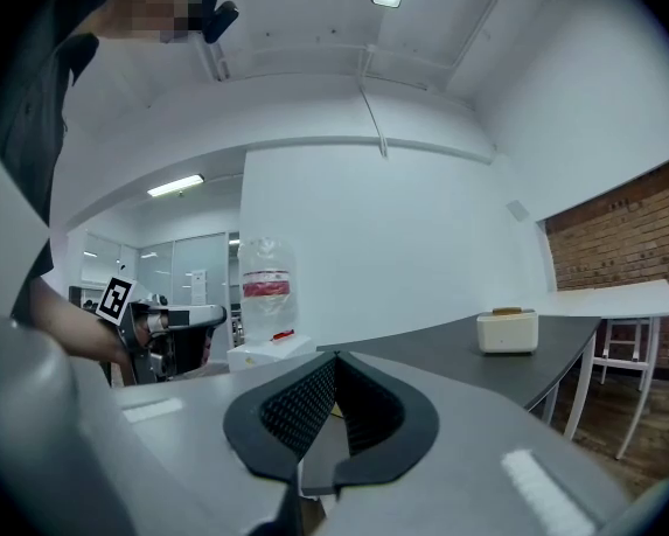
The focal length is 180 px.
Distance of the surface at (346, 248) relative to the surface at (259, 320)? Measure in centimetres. Approx. 61 centimetres
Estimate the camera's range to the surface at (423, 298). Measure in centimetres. Approx. 100 centimetres
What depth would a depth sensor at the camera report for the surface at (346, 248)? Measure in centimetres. Approx. 102 centimetres
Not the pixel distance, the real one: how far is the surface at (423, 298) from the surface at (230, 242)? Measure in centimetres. Approx. 327 centimetres
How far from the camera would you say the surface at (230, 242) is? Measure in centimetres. Approx. 302 centimetres
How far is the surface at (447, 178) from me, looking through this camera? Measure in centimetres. Approx. 117 centimetres
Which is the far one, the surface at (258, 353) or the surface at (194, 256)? The surface at (194, 256)
